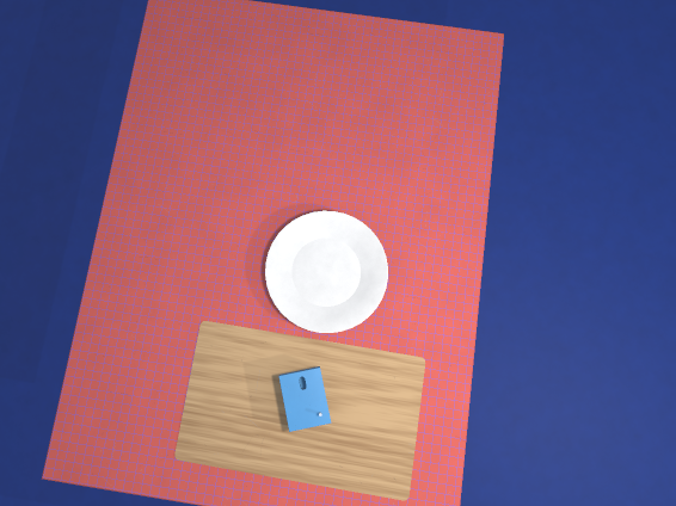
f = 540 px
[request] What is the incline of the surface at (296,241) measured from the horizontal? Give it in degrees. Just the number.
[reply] 21
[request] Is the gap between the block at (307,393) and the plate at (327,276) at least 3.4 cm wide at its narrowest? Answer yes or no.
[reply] yes
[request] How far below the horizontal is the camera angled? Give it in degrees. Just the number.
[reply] 81
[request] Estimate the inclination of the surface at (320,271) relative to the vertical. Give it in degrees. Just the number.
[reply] 90
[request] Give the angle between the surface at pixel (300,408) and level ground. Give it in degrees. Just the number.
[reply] 0
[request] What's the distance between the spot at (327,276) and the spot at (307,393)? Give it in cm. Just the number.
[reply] 20.9
